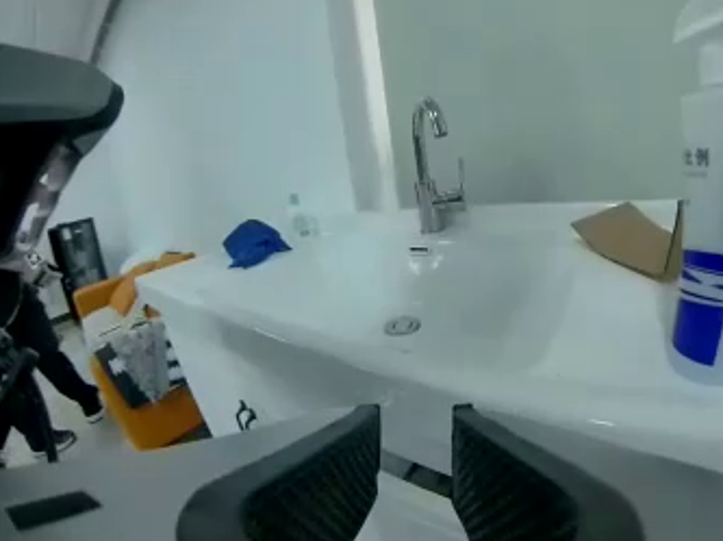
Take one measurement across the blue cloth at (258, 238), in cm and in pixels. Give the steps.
True size ≈ 12.5 cm
Edge pixels: (229, 253), (276, 230)
Apparent size = √((276 − 229)² + (253 − 230)²) = 52 px
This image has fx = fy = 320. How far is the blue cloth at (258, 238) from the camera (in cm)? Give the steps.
Distance from the camera = focal length × true size ÷ apparent size = 320 × 12.5 ÷ 52 = 76.9 cm
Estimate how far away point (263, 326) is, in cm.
29.7
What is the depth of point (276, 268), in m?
0.667
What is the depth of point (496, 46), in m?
0.725
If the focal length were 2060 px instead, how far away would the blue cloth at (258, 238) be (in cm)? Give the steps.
Distance from the camera = focal length × true size ÷ apparent size = 2060 × 12.5 ÷ 52 = 495.2 cm
